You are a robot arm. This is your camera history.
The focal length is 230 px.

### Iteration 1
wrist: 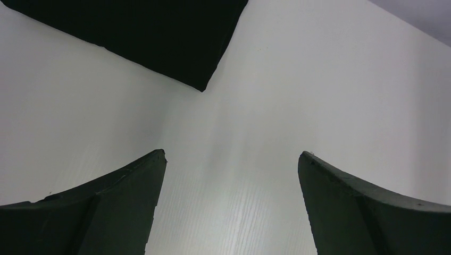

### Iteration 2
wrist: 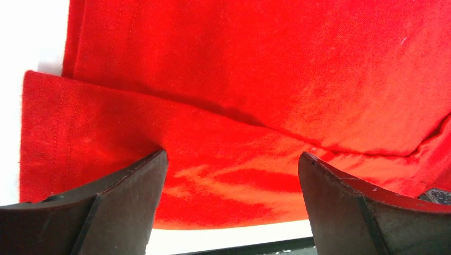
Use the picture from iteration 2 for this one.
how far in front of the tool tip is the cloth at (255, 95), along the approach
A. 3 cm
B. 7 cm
A.

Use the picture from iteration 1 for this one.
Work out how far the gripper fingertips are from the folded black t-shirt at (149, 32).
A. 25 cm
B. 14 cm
A.

